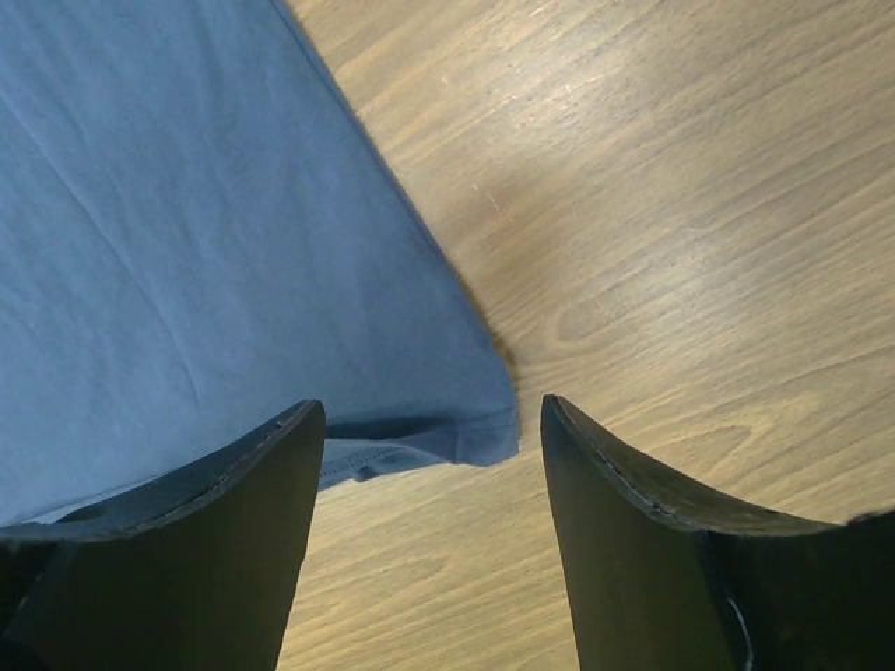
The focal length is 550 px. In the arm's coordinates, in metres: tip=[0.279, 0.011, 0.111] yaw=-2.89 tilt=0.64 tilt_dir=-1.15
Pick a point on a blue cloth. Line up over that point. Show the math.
Blue cloth: pixel (218, 262)
Going straight down, the gripper lands at: (464, 335)
Error right in the image ≈ -0.105 m
Error up in the image ≈ 0.031 m
Image right, in the arm's axes = (cos(yaw), sin(yaw)) = (cos(-2.89), sin(-2.89)) = (-0.969, -0.249)
Image up, in the arm's axes = (-sin(yaw), cos(yaw)) = (0.249, -0.969)
Move = error right · image right + error up · image up = -0.105 · (-0.969, -0.249) + 0.031 · (0.249, -0.969) = (0.109, -0.004) m
Target = tip + move = (0.279, 0.011) + (0.109, -0.004) = (0.388, 0.007) m
Length of the move = √(0.109² + (-0.004)²) = 0.109 m
Lined up already (within 0.02 m)? 0.109 ≥ 0.02, so no
